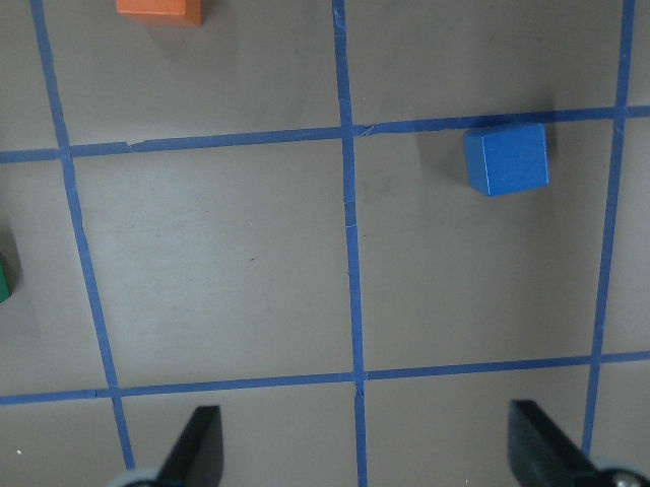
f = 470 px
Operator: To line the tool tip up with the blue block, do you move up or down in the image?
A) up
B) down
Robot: A)
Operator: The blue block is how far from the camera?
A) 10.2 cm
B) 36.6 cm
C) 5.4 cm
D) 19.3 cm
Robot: B)
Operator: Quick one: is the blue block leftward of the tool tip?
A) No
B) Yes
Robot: A)
